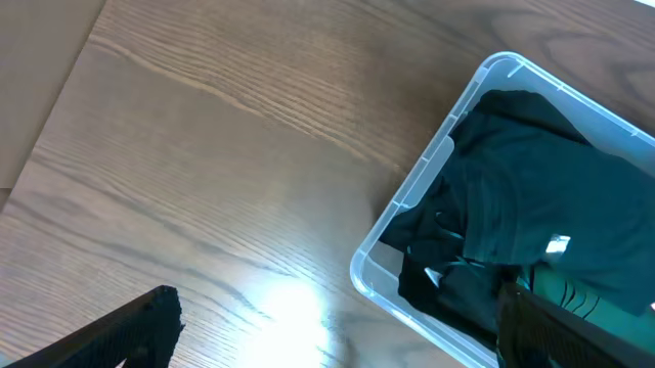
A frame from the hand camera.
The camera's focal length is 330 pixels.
* **distance camera to pixel 456,290:** 34.6 centimetres
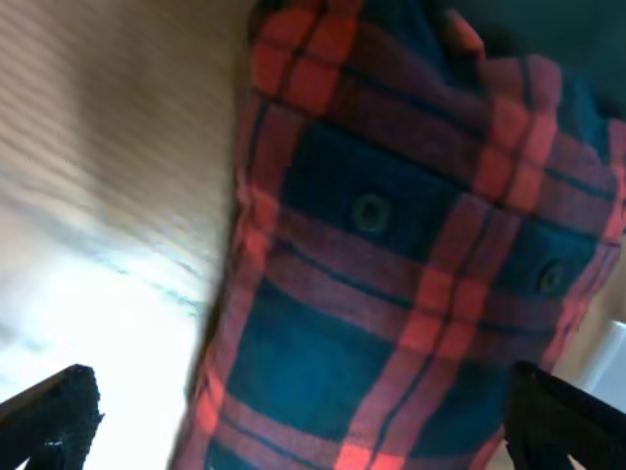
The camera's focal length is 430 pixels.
* **distance camera to pixel 157,248:** 19.0 centimetres
